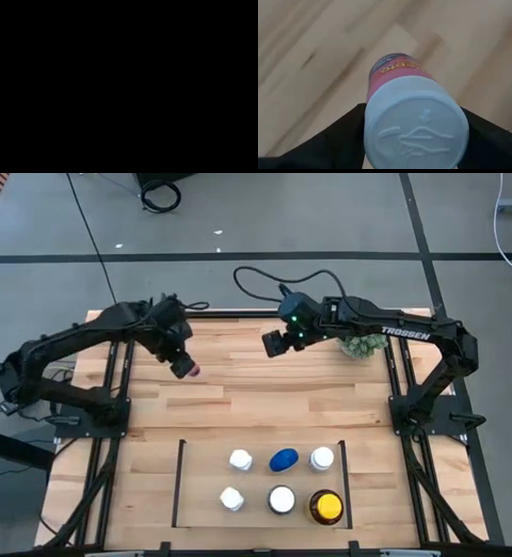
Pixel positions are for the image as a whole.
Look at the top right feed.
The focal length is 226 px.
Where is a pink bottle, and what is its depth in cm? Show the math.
Location: (405, 99)
Edge pixels: (364, 117), (466, 120)
Apparent size = √((466 - 364)² + (120 - 117)²) = 102 px
Real size ≈ 3.7 cm
Distance = focal length · real size / apparent size = 226 · 3.7 / 102 = 8.2 cm
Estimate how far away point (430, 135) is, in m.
0.081
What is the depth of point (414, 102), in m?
0.079
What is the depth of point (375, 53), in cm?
27.6
